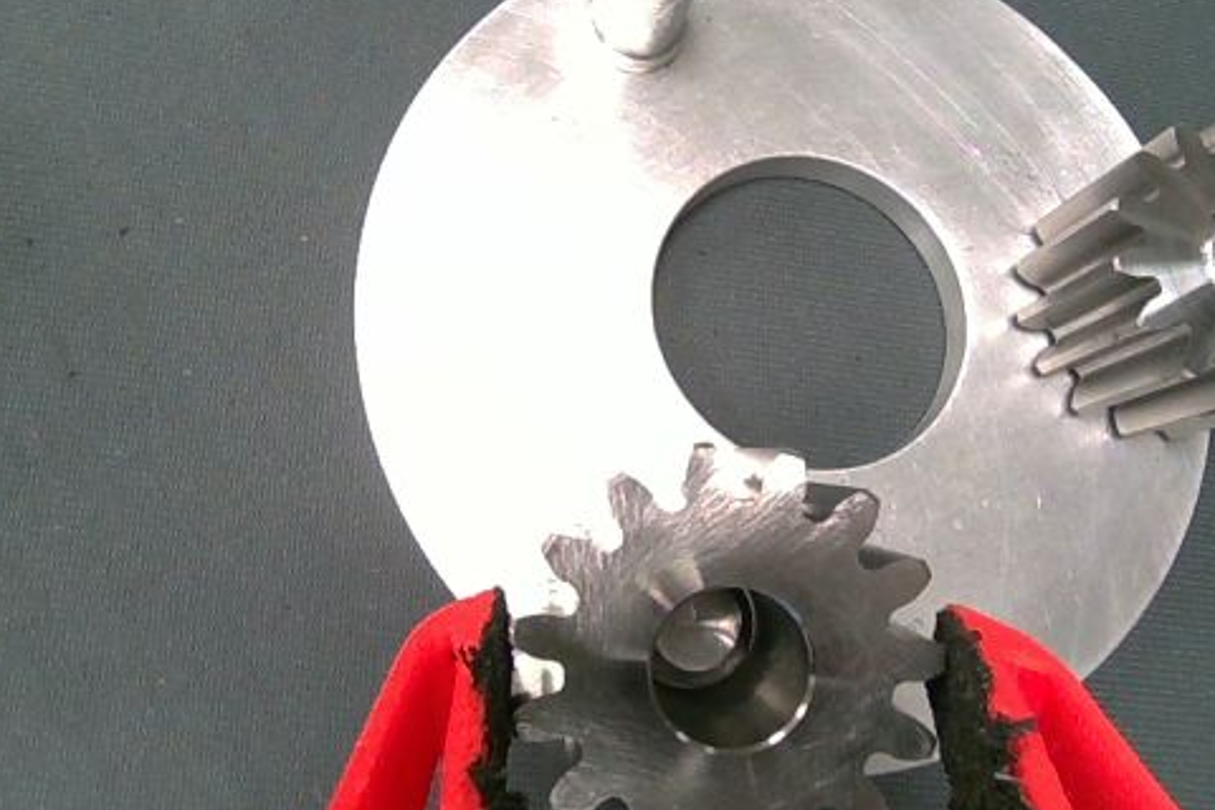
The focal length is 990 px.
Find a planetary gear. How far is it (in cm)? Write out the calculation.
Pixel: (727, 694)
Opposite edges: (560, 677), (939, 657)
Apparent size = √((939 - 560)² + (677 - 657)²) = 380 px
Real size ≈ 3.4 cm
Distance = focal length × real size / apparent size = 990 × 3.4 / 380 = 8.9 cm
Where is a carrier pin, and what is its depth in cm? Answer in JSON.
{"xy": [689, 639], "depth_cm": 9.2}
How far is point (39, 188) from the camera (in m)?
0.142
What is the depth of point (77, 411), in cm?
13.7
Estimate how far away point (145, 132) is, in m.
0.146
